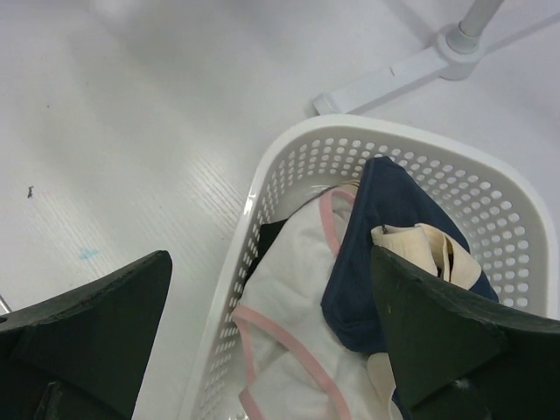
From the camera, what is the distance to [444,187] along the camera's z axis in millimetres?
316

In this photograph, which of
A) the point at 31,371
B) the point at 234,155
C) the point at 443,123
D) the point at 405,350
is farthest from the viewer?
the point at 443,123

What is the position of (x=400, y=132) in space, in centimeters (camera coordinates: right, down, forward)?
(9.5, -6.4, 27.6)

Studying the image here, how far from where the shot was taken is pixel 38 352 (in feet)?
0.23

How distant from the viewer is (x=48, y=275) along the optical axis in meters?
0.31

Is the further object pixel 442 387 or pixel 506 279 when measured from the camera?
pixel 506 279

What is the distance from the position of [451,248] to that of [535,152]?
23.3cm

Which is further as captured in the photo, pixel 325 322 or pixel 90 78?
pixel 90 78

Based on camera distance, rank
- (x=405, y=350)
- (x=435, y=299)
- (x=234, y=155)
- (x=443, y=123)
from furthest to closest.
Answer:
(x=443, y=123) > (x=234, y=155) > (x=405, y=350) > (x=435, y=299)

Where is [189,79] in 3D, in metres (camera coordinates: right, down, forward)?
(-0.100, -0.144, 0.371)

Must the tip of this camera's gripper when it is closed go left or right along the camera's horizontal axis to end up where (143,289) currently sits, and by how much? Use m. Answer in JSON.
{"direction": "left", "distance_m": 0.043}

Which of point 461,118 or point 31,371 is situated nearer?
point 31,371

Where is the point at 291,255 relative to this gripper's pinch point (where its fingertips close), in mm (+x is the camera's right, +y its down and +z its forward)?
(12, 9, 80)

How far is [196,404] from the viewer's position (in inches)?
8.73

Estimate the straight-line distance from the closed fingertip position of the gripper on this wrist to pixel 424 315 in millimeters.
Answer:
72

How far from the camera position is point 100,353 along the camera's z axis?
91 millimetres

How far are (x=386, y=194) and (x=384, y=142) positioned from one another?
2.05 inches

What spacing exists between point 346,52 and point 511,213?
0.24m

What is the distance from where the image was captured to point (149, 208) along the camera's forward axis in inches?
13.15

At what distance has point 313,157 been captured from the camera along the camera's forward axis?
12.05 inches

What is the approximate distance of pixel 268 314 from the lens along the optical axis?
0.739 ft

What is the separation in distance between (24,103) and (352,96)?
13.28 inches

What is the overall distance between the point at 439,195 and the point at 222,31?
29.5 cm

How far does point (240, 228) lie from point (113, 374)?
0.15m

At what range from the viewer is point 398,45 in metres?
0.40

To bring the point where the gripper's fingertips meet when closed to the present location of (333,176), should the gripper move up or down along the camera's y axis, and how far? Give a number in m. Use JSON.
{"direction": "up", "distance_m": 0.055}

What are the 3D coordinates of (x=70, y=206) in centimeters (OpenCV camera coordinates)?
(-20.3, -0.5, 32.9)
